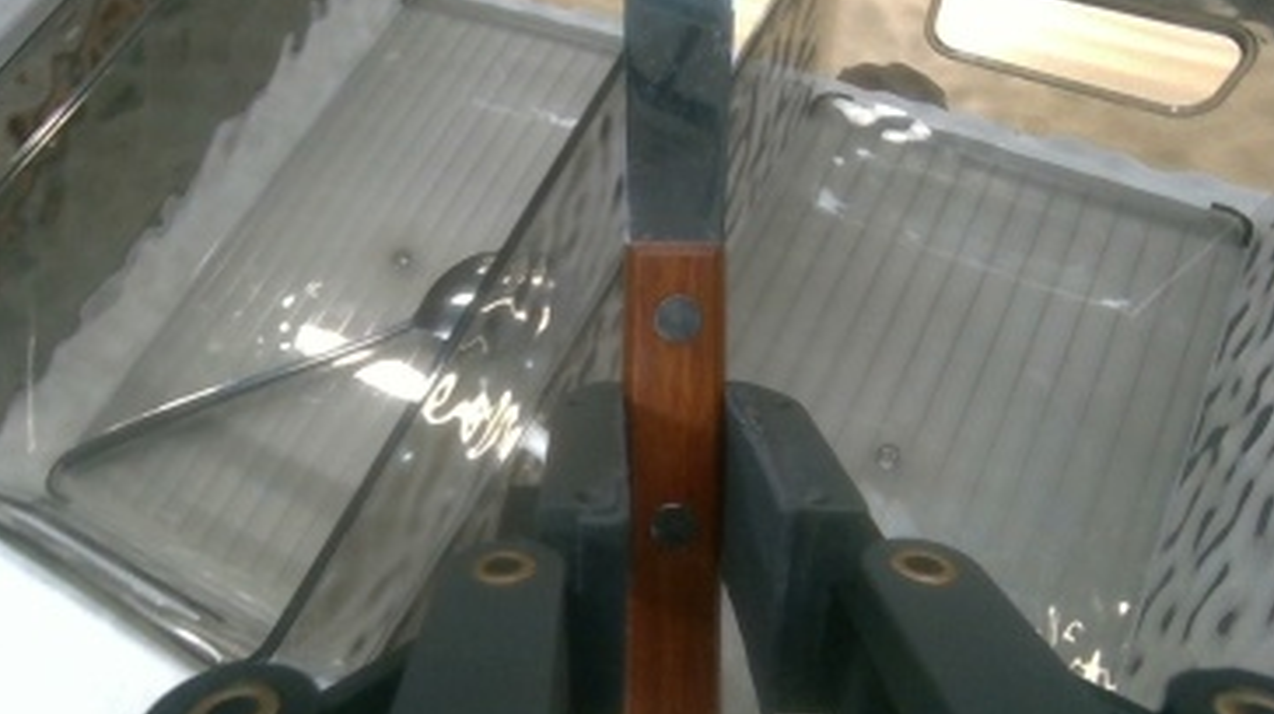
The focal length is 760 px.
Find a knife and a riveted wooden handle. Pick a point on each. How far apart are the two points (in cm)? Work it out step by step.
Knife: at (680, 15), depth ≈ 8.7 cm
Riveted wooden handle: at (673, 271), depth ≈ 8.6 cm
Gap in the image plane ≈ 3.0 cm
Depth gap = 8.7 - 8.6 = 0.1 cm
Straight-line distance = √(gap in the image plane² + depth gap²) = √(3.0² + 0.1²) = 3.0 cm
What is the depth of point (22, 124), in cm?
24.2
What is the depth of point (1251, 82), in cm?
21.3
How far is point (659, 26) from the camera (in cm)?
8.8
